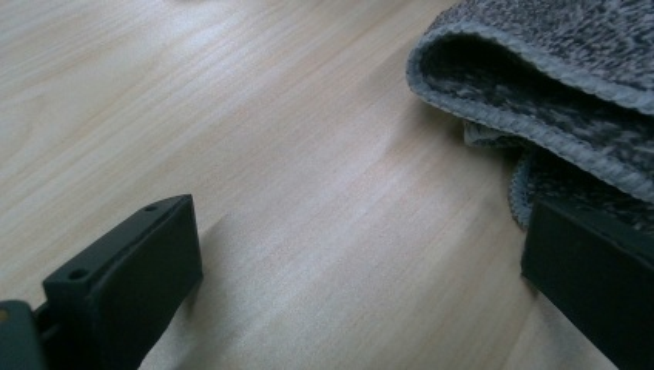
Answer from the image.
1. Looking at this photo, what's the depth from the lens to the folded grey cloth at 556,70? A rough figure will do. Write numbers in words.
Eight centimetres
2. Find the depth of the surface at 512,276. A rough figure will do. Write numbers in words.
Ten centimetres
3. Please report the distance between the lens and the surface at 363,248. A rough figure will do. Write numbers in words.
Ten centimetres
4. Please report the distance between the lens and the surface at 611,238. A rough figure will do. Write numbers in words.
Six centimetres
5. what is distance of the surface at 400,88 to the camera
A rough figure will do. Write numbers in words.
Thirteen centimetres
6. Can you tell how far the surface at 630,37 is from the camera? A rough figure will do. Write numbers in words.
Eight centimetres
